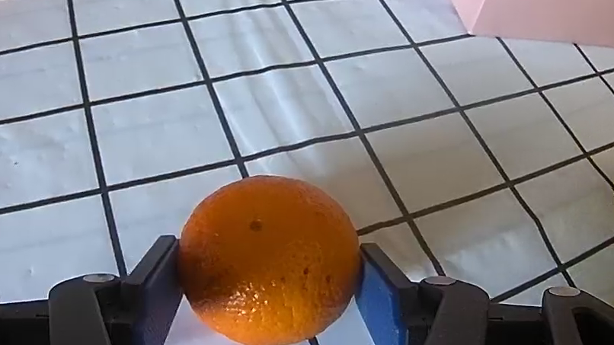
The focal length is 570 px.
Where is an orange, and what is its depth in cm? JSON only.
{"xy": [269, 253], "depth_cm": 12.8}
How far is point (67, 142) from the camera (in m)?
0.198
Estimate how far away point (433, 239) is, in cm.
18.6
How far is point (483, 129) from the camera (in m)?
0.223
